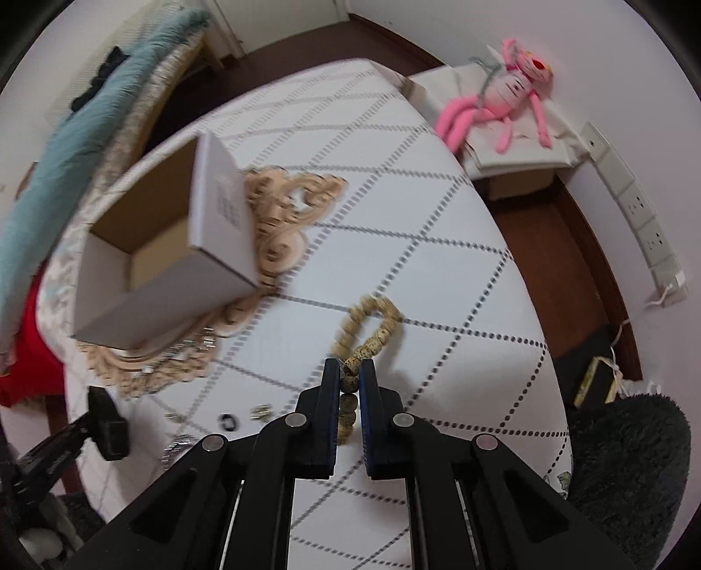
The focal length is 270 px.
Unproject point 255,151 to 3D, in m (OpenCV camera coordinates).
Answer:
(-0.095, -0.148, 0.235)

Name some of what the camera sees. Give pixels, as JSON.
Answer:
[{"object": "beaded bracelet", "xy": [368, 325]}]

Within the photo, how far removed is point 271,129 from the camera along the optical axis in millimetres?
242

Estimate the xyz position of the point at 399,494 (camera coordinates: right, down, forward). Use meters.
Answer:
(0.032, 0.122, 0.133)

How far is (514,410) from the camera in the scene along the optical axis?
5.25 inches

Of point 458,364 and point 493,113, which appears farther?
point 493,113

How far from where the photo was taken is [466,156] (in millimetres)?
484

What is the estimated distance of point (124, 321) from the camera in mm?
156

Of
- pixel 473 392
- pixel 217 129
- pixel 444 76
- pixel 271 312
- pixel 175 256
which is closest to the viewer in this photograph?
pixel 473 392

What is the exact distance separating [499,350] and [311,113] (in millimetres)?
280

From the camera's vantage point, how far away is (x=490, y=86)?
44.5 centimetres

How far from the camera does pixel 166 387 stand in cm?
18.2

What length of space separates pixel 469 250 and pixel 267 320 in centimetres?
14.5

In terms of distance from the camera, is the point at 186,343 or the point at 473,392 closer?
the point at 473,392

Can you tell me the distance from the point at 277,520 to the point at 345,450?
12.0 centimetres

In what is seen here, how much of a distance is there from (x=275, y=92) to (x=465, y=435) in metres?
0.41

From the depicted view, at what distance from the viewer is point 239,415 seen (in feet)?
0.54

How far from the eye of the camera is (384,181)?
194mm
